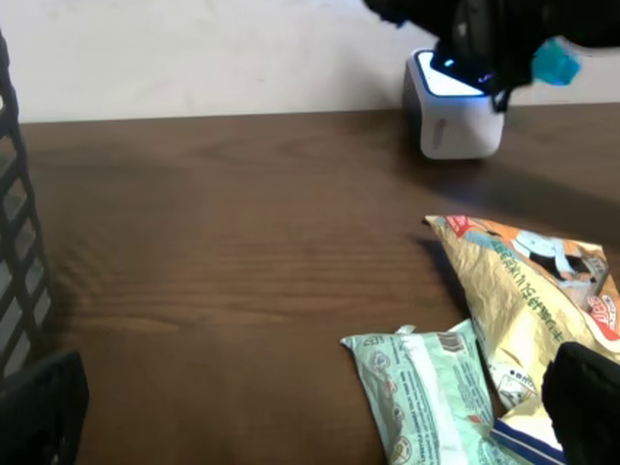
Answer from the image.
left/right shift for the white scanner @ (455, 114) ... Right by 5 in
remaining fingertip advance to the white scanner @ (455, 114) ... 15 in
